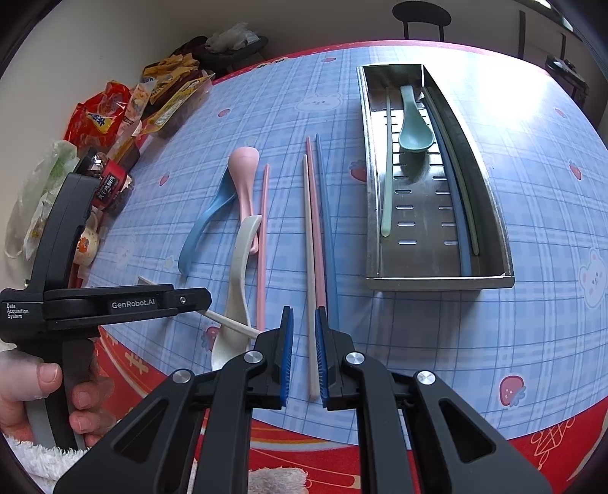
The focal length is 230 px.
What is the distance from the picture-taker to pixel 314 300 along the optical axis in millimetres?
173

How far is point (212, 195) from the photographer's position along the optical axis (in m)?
0.267

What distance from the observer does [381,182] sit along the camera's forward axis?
7.62 inches

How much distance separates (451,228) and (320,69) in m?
0.356

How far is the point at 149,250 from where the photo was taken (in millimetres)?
275

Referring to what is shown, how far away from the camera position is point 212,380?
0.070 meters

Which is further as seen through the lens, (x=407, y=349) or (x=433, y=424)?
(x=407, y=349)

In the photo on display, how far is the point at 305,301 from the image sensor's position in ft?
0.592

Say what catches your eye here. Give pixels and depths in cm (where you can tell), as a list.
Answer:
- loose pink chopstick [262, 243]: 20.9 cm
- steel tray [437, 282]: 11.7 cm
- green spoon [414, 129]: 19.1 cm
- dark chair [421, 18]
- small jar [110, 186]: 32.3 cm

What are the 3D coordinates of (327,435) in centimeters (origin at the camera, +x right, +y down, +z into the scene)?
(1.9, 13.4, 13.3)

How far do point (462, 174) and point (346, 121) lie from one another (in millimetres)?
147

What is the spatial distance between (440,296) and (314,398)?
0.388ft

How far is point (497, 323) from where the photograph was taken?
0.401 ft

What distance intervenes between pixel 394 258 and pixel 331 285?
0.052 m

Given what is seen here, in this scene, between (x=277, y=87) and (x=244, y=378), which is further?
(x=277, y=87)

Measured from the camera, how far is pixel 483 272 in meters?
0.135

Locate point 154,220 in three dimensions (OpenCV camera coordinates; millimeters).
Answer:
(-223, -48, 298)

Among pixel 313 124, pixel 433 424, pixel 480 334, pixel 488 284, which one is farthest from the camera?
pixel 313 124
